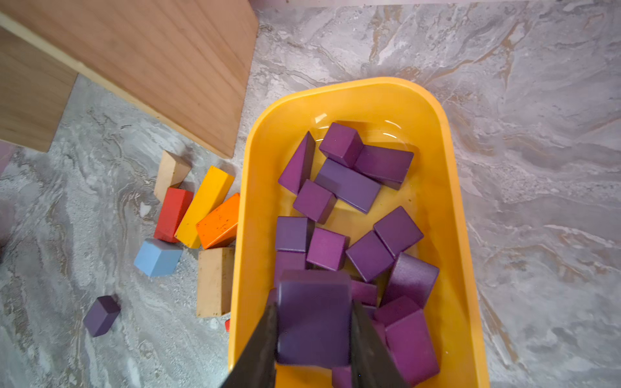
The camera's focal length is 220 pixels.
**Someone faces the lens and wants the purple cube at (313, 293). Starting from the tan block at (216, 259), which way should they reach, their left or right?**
left

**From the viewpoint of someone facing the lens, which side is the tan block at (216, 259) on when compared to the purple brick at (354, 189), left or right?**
right

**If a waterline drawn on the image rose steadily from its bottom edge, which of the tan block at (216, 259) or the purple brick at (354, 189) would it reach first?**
the tan block

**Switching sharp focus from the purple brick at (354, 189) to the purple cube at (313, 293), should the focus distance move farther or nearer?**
nearer

